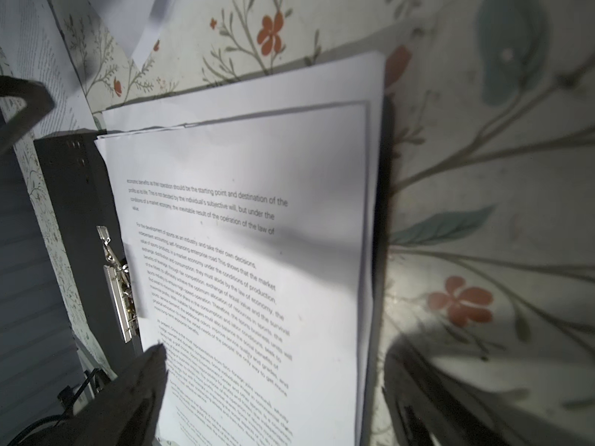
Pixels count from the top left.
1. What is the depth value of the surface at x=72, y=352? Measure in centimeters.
approx. 59.2 cm
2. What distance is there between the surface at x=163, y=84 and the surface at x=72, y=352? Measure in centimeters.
approx. 77.4 cm
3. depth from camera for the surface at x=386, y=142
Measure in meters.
approx. 0.079 m
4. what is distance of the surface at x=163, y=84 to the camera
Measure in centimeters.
approx. 13.2 cm
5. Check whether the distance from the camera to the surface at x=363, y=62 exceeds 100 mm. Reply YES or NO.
NO
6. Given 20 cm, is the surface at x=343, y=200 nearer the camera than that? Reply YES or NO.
YES
